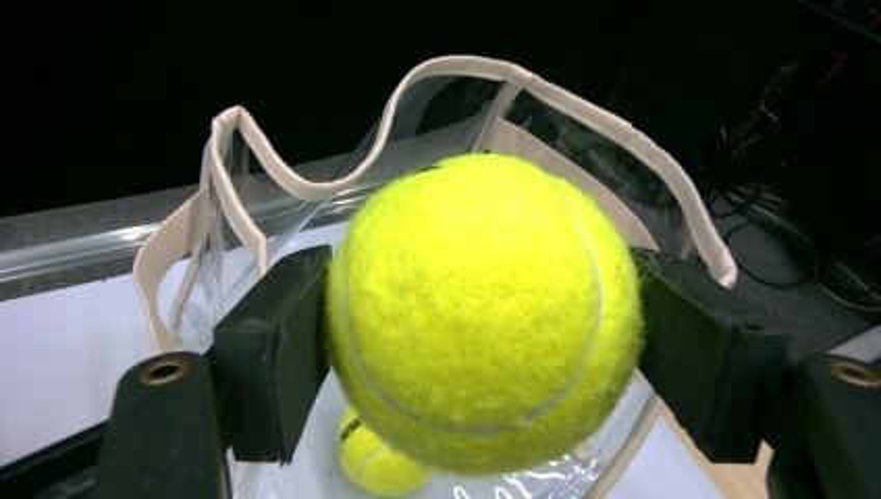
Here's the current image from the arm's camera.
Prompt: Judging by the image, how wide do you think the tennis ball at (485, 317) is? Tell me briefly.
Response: Best guess: 0.05 m.

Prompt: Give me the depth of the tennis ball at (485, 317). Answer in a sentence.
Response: The depth is 0.06 m.

